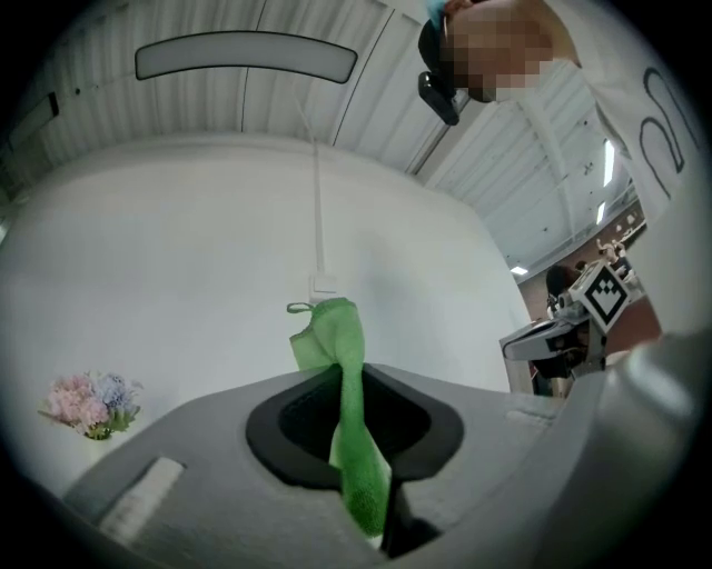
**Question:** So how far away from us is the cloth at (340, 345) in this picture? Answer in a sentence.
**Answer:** Measured from the camera, the cloth at (340, 345) is 10.1 centimeters away.

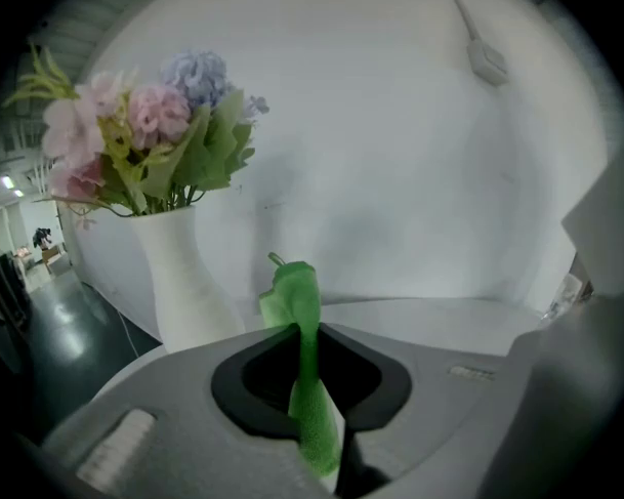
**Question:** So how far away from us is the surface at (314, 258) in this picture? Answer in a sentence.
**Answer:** Measured from the camera, the surface at (314, 258) is 30.8 centimeters away.

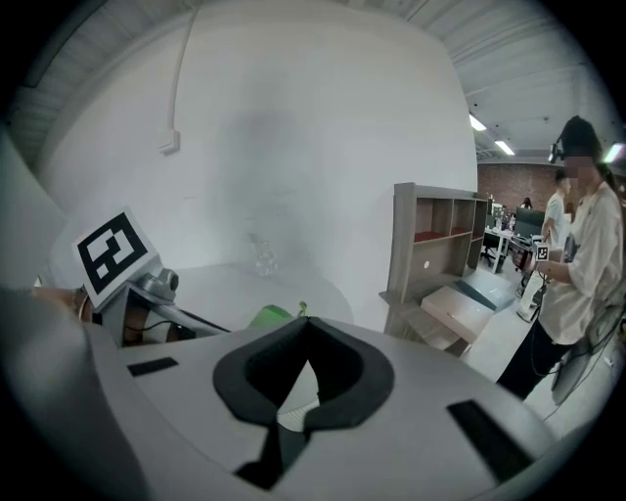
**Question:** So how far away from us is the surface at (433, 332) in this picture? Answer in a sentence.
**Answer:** Measured from the camera, the surface at (433, 332) is 47.2 centimeters away.

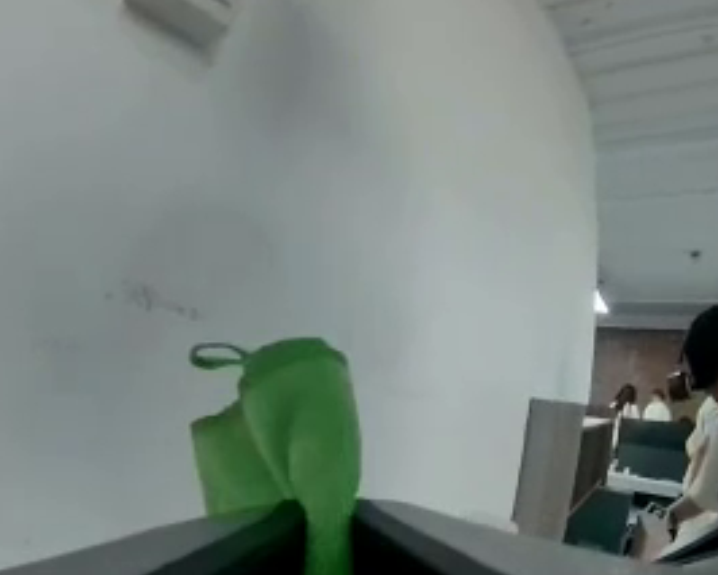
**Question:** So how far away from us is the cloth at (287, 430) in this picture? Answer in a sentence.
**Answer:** Measured from the camera, the cloth at (287, 430) is 10.4 centimeters away.

